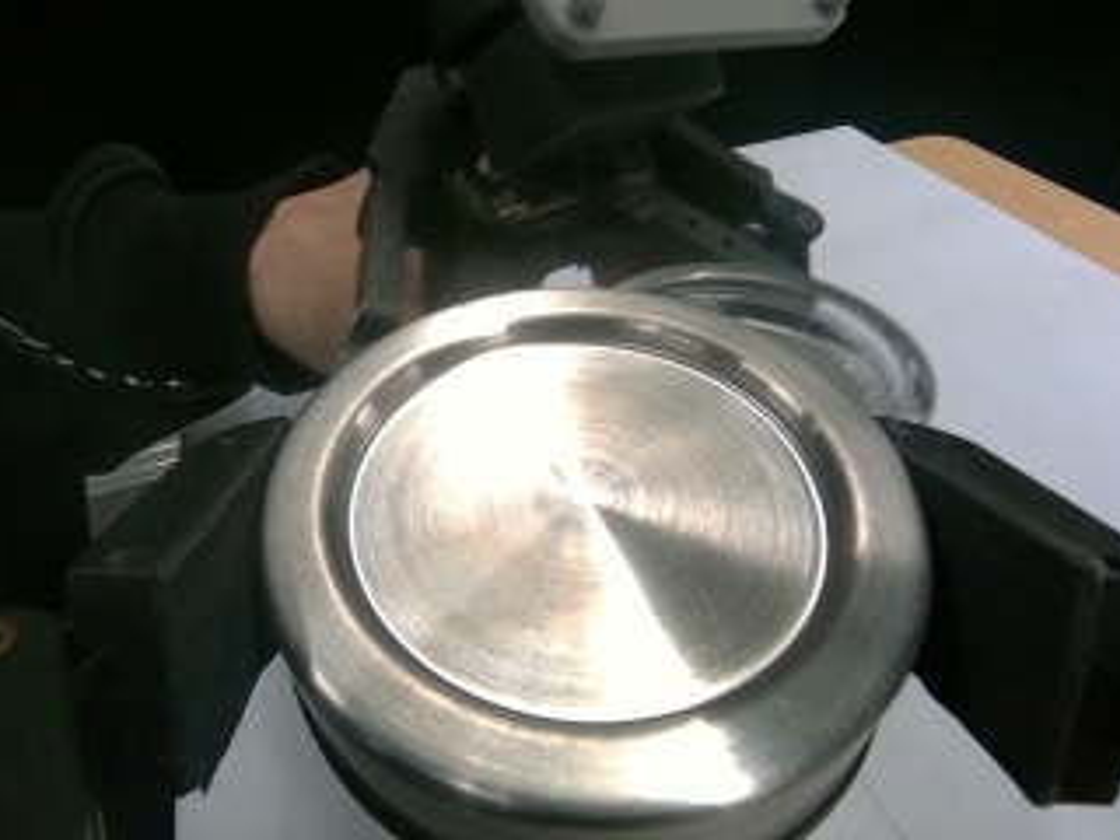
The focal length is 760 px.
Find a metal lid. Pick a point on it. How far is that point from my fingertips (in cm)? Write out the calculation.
Where the fingertips would meet: pixel (566, 463), depth ≈ 11.2 cm
Metal lid: pixel (596, 575), depth ≈ 7.4 cm
Ahead = object depth − fingertip depth = 7.4 − 11.2 = -3.8 cm
Right of the fingertips ≈ 0.0 cm
Down from the fingertips ≈ 0.9 cm
Distance = √(ahead² + right² + down²) = √((-3.8)² + 0.0² + 0.9²) = 3.9 cm
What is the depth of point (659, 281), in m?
0.168
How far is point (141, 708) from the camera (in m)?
0.064
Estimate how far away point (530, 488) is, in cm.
8.0
